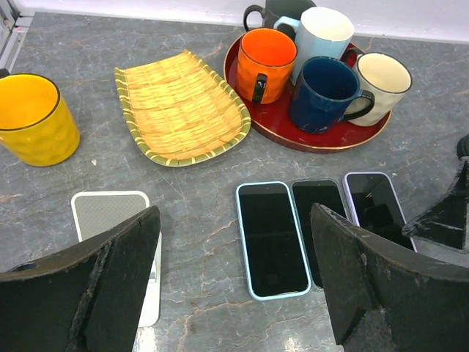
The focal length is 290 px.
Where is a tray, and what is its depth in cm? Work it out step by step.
Position in the image: (185, 115)
Edges: (126, 123), (237, 94)
Apparent span = sqrt((237 - 126)^2 + (123 - 94)^2) = 115 px
Actual span ≈ 16.7 cm
Depth = focal length * actual span / apparent span = 290 * 16.7 / 115 = 42.1 cm
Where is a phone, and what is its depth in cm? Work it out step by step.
Position in the image: (277, 274)
Edges: (264, 183), (281, 297)
Apparent span = sqrt((281 - 264)^2 + (297 - 183)^2) = 115 px
Actual span ≈ 14.8 cm
Depth = focal length * actual span / apparent span = 290 * 14.8 / 115 = 37.3 cm
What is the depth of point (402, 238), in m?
0.391
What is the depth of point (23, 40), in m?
0.486
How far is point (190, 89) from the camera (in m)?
0.462
